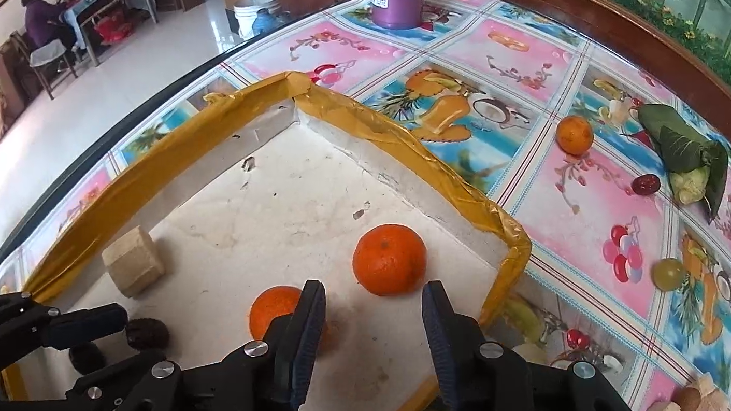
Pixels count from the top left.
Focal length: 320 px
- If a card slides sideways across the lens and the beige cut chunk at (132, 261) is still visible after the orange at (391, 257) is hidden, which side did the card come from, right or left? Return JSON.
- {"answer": "right"}
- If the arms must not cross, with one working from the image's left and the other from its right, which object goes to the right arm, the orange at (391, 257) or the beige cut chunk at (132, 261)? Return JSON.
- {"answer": "the orange"}
